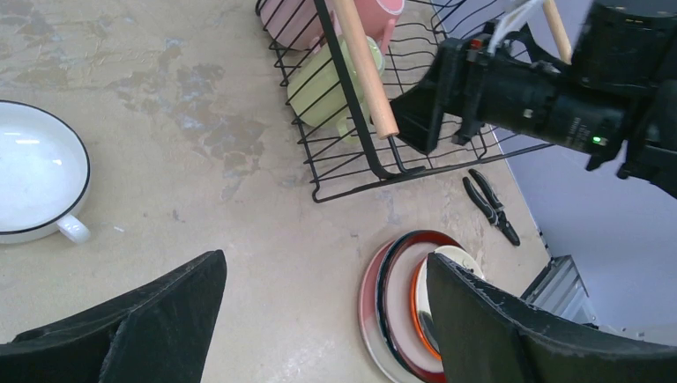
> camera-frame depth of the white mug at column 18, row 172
32.2 cm
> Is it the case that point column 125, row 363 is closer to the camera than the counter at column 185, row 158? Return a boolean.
True
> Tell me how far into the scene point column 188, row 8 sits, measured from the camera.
47.0 cm
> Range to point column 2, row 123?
30.5 cm
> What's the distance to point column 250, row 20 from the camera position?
51.6 cm
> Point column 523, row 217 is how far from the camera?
75.9 cm
